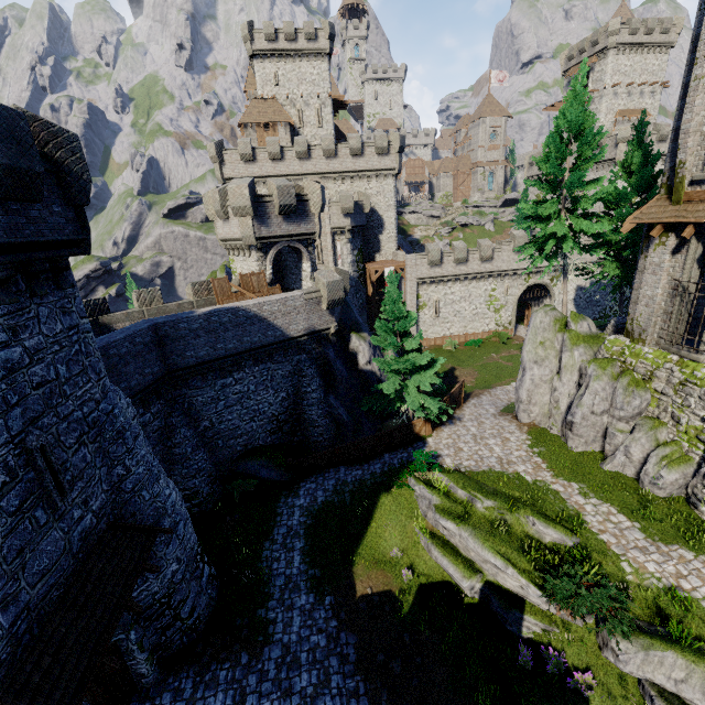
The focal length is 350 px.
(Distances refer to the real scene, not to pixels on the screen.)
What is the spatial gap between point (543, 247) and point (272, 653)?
24.0 metres

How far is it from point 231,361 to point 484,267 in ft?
103

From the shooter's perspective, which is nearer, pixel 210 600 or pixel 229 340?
pixel 210 600

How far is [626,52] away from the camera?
5194 centimetres

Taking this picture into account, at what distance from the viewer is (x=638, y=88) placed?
53.8 m

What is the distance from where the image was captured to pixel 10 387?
7.78 meters

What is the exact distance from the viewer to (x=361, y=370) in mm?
25422

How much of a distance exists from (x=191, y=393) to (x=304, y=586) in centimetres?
1106

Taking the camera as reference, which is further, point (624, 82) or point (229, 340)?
point (624, 82)

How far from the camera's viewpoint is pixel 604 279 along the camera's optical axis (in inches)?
915

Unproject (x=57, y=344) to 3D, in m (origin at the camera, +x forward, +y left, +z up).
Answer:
(9.38, 7.84, 0.22)

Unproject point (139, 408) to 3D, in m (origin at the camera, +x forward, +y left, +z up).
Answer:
(16.38, 9.90, -2.58)

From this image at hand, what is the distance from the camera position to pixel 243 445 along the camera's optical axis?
71.9 ft

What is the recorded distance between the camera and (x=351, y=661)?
12.2 m

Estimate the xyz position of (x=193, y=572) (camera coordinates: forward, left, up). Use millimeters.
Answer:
(14078, 6357, -8777)

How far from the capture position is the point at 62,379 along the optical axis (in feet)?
30.8

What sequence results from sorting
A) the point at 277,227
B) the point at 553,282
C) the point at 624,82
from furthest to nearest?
the point at 624,82 → the point at 553,282 → the point at 277,227

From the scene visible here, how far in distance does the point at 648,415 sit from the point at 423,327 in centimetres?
2691

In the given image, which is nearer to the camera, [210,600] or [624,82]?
[210,600]

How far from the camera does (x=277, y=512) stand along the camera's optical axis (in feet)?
62.2

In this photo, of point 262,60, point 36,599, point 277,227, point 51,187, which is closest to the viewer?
point 36,599

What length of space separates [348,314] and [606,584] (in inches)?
795

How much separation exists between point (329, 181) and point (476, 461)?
35306 millimetres
